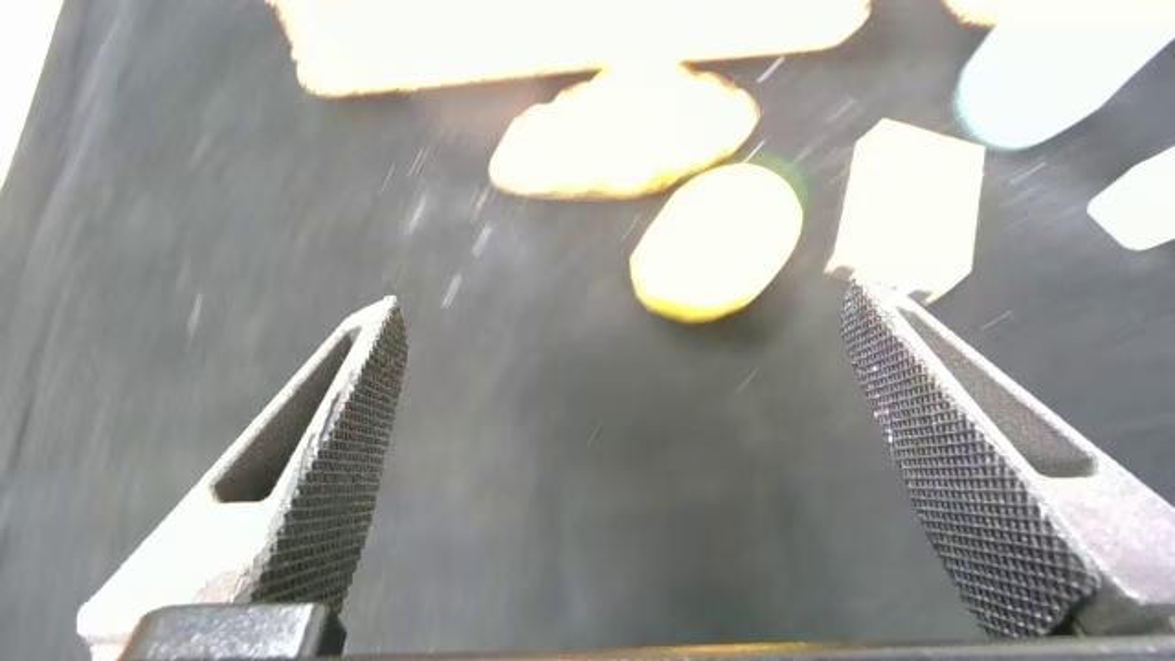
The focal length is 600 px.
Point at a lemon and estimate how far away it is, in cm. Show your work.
Location: (718, 239)
Endpoints: (667, 204), (766, 285)
Span in the image = √((766 − 667)² + (285 − 204)²) = 128 px
Real span ≈ 6.4 cm
Distance = focal length × real span / span in the image = 600 × 6.4 / 128 = 30.0 cm
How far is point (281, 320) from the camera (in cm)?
31.4
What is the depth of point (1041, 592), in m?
0.072
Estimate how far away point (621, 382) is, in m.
0.303
